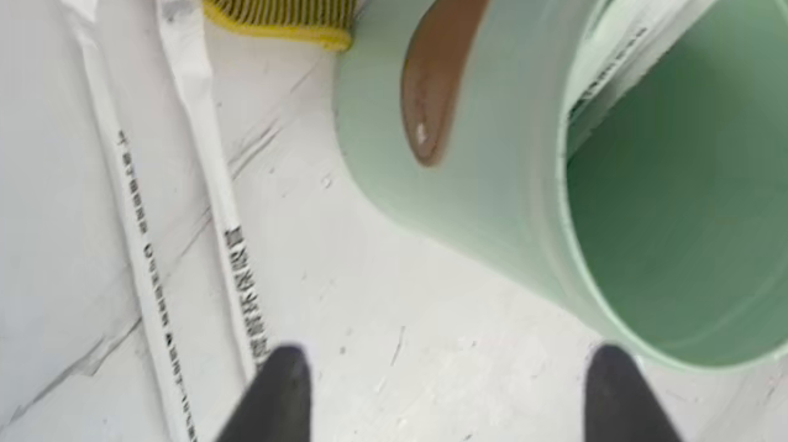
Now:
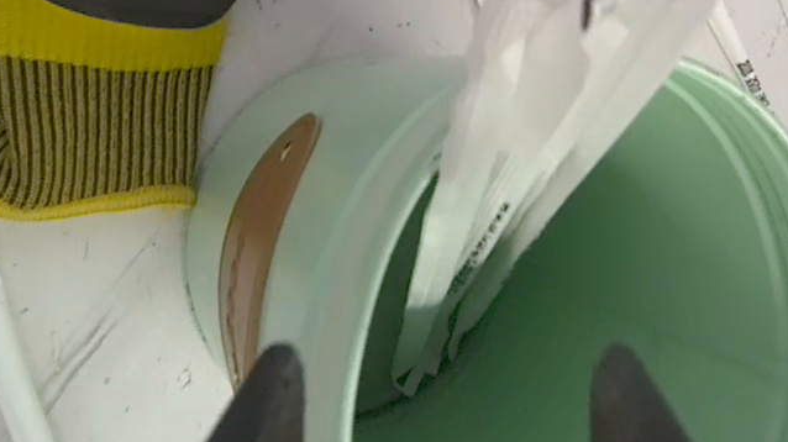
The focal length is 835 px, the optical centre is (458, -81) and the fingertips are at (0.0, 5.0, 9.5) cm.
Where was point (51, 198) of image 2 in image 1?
[254, 19]
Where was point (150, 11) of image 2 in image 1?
out of view
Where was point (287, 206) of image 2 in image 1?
[481, 19]
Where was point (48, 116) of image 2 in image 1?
out of view
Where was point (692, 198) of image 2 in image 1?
[753, 67]
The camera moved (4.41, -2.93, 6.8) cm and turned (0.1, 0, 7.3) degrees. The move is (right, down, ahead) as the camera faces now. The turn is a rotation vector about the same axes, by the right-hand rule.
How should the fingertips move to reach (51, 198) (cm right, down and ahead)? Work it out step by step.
In image 1: (254, 19)
Lens distortion: small
With the camera's turn undone = (254, 19) rotated by (-0.1, 0, -7.3) degrees = (268, 46)
Shift in x = 268 − 51 = 217 px
Pixels from centre = 268 − 458 = -190 px
Depth = (focal length × move right − pixels from centre × move ahead) ÷ shift = (835 × 4.41 − (-190) × 6.8) ÷ 217 = (3682.35 − (-1292)) ÷ 217 = 4974.35 ÷ 217 = 22.9 cm
Right of the camera ≈ -11.2 cm
Down from the camera ≈ 7.2 cm
Offset = (right, down, depth) − fingertips = (-11.2, 7.2, 22.9) − (0.0, 5.0, 9.5) = (-11.2, 2.2, 13.4) cm
Is that point where the fingertips would close? no
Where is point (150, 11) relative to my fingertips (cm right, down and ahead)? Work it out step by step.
In image 1: out of view, so can't triangulate
Depth by eye ≈ 24.4 cm
Right of the camera ≈ -9.0 cm
Down from the camera ≈ 2.5 cm
Offset = (right, down, depth) − fingertips = (-9.0, 2.5, 24.4) − (0.0, 5.0, 9.5) = (-9.0, -2.5, 14.9) cm
Is that point where the fingertips would close? no
